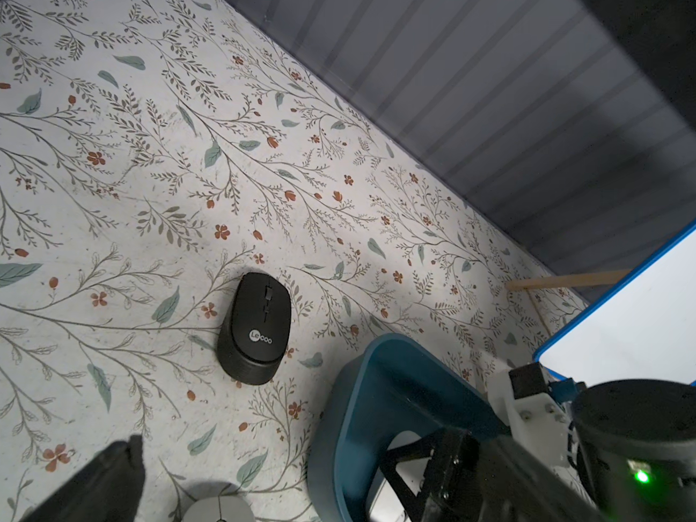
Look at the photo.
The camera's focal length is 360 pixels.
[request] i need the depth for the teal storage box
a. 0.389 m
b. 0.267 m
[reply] a
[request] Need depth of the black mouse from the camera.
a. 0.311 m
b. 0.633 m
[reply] a
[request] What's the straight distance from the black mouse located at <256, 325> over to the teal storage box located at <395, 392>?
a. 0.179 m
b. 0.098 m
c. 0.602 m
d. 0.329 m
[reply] a
